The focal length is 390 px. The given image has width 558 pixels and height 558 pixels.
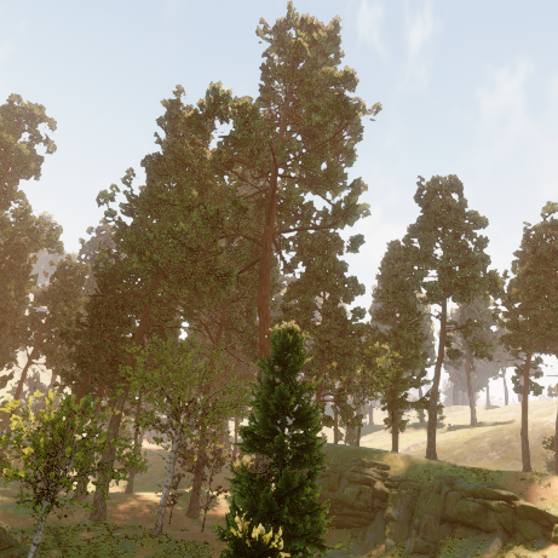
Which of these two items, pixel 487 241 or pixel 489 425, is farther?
pixel 489 425

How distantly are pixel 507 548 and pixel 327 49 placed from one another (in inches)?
1827

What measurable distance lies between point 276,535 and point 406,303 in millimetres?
34565

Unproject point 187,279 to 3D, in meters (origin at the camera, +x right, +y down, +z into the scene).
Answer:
(-7.96, 0.03, 32.59)

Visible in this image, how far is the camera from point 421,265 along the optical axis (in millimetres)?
42857

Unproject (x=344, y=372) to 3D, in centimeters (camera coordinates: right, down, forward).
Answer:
(576, 846, 3523)

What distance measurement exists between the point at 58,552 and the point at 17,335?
3559 cm

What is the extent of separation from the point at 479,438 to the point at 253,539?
52032mm

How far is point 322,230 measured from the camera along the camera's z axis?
38.4 meters

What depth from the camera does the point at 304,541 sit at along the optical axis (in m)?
14.0

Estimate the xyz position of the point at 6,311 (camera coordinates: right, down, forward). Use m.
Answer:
(-36.12, 4.31, 48.12)

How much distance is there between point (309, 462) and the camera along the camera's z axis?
16.1 metres

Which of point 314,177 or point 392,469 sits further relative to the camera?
point 314,177

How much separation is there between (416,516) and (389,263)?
37.1 meters

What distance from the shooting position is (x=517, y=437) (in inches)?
1979

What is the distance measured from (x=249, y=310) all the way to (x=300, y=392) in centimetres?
2725

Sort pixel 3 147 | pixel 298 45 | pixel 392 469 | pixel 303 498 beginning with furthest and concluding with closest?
pixel 3 147 → pixel 298 45 → pixel 392 469 → pixel 303 498

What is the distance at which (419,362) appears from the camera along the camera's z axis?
5287 centimetres

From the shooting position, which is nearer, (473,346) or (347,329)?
(347,329)

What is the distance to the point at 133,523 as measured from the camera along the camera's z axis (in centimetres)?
3190

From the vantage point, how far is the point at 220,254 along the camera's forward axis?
35972 millimetres

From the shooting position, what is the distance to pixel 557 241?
39.2 m

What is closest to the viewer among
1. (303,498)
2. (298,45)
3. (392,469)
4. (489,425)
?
(303,498)
